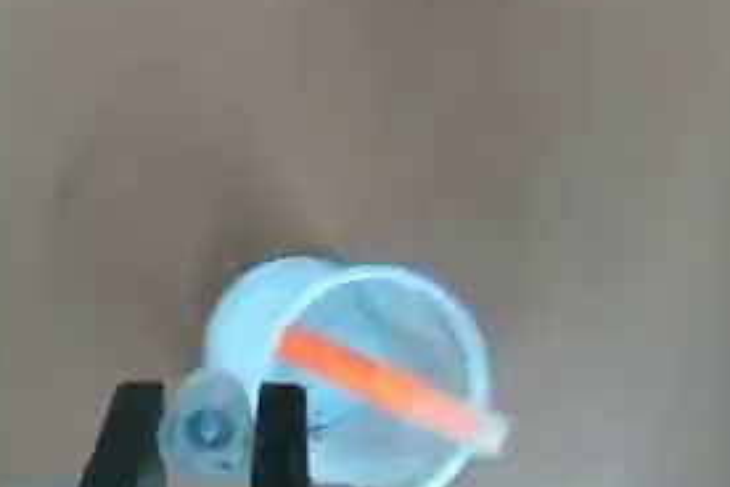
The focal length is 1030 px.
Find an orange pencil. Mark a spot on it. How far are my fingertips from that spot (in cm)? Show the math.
Where the fingertips would meet: at (214, 440), depth: about 15.6 cm
Orange pencil: at (384, 385), depth: about 40.0 cm
Forward = object depth - fingertip depth = 40.0 - 15.6 = 24.4 cm
Right of the fingertips: about 5.3 cm
Down from the fingertips: about 5.8 cm
Total distance = sqrt(forward^2 + right^2 + down^2) = sqrt(24.4^2 + 5.3^2 + 5.8^2) = 25.6 cm
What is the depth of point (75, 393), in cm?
43.3
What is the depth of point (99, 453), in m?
0.128
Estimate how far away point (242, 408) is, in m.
0.156
